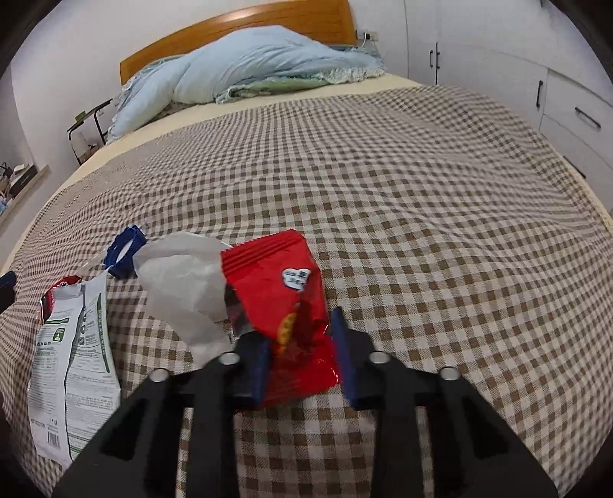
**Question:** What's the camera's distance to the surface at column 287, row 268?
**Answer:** It's roughly 0.118 meters from the lens.

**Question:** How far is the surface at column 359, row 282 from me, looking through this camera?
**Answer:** That's 0.140 meters.

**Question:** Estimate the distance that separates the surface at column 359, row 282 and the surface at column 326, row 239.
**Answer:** Close to 0.042 meters.

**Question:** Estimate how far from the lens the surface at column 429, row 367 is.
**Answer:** It's 0.099 meters away.

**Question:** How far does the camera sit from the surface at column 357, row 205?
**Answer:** 0.187 meters or so.

